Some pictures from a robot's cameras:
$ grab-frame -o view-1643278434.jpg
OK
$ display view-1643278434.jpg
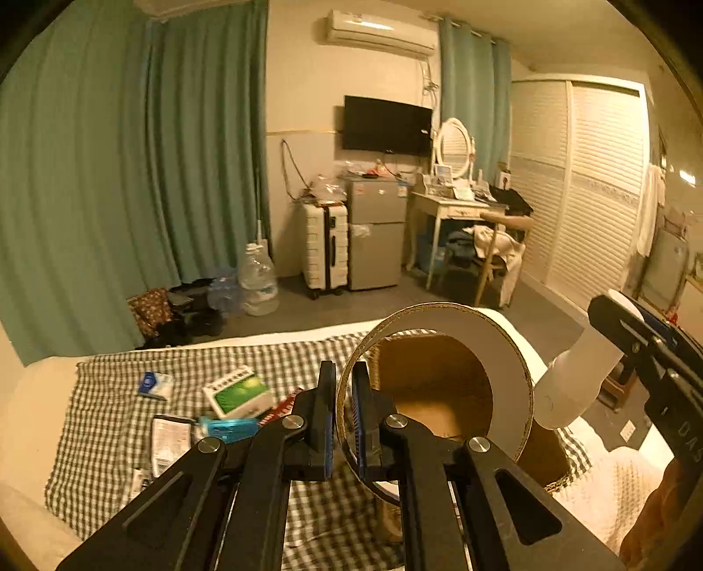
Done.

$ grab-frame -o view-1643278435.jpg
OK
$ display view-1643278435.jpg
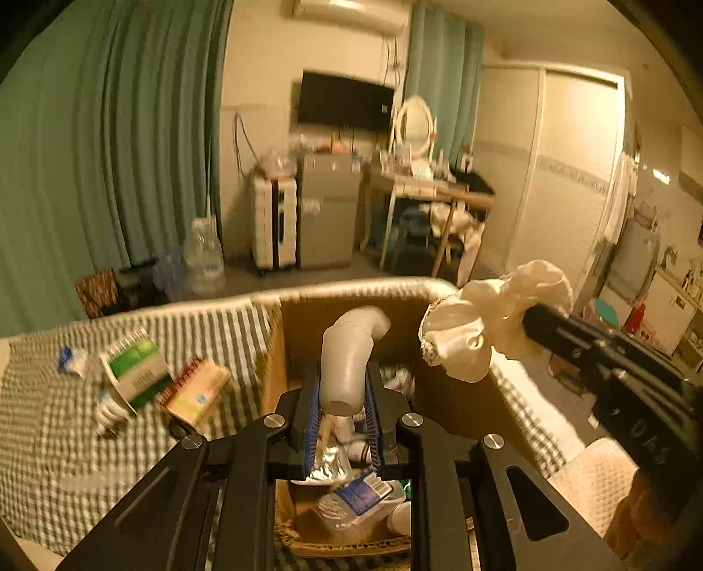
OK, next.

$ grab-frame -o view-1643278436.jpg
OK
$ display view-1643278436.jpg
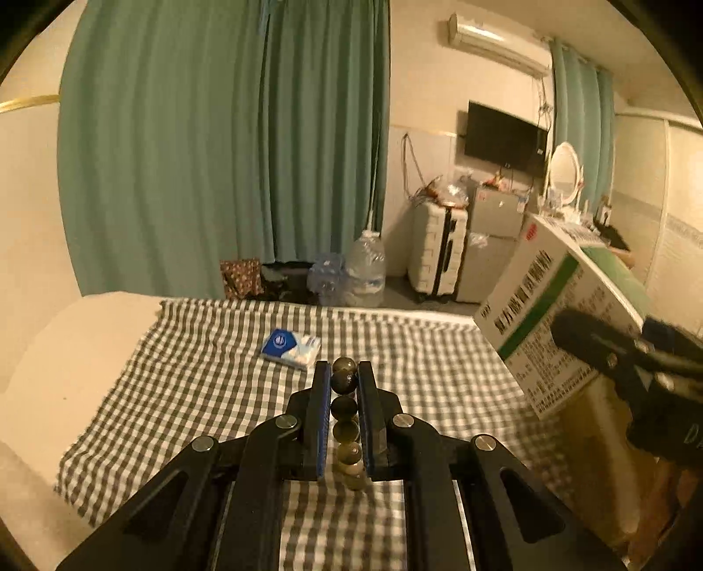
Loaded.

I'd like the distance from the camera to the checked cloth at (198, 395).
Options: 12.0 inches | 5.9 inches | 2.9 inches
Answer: 12.0 inches
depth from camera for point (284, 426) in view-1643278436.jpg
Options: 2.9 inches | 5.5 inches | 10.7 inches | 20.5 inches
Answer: 2.9 inches
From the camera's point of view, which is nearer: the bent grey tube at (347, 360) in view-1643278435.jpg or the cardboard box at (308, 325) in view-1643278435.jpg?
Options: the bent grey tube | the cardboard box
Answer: the bent grey tube
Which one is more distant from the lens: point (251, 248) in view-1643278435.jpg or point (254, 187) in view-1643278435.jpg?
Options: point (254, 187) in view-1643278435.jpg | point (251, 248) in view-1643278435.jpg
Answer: point (251, 248) in view-1643278435.jpg
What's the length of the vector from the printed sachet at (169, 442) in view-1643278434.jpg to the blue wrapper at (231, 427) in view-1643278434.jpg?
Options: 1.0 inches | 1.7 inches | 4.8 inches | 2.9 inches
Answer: 4.8 inches
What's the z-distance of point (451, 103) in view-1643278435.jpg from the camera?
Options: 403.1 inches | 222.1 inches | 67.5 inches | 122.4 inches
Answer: 67.5 inches
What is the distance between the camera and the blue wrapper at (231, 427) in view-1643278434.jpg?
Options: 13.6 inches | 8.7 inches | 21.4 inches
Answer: 13.6 inches
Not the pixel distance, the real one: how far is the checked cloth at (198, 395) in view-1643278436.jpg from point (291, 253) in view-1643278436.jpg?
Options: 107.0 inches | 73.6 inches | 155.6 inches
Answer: 73.6 inches
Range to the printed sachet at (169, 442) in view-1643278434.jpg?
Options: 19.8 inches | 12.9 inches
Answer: 12.9 inches
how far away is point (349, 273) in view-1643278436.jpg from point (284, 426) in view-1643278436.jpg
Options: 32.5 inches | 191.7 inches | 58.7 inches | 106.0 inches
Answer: 58.7 inches
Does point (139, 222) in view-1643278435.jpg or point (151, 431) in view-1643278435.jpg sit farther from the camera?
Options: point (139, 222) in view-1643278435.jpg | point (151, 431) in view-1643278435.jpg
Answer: point (139, 222) in view-1643278435.jpg
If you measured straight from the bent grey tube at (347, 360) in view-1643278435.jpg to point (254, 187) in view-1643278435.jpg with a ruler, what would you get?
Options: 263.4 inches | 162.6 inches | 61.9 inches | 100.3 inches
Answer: 61.9 inches
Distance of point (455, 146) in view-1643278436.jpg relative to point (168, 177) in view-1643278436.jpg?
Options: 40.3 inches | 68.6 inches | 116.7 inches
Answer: 68.6 inches
